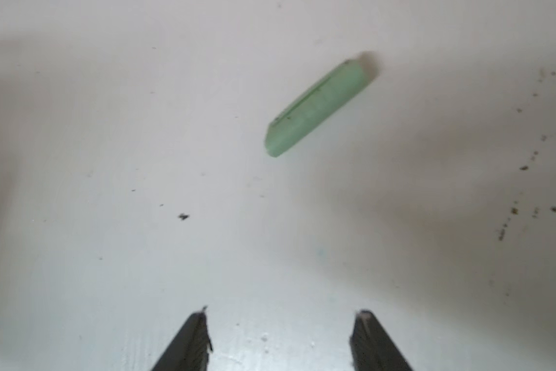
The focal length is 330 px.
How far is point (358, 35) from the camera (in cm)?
16.4
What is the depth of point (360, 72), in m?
0.159
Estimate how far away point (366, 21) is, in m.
0.163
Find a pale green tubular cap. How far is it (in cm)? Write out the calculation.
Pixel: (344, 82)
Edges: (265, 146), (363, 66)
Size in the image = √((363 − 265)² + (146 − 66)²) = 127 px
Real size ≈ 6.1 cm
Depth = focal length × real size ÷ size in the image = 330 × 6.1 ÷ 127 = 15.9 cm
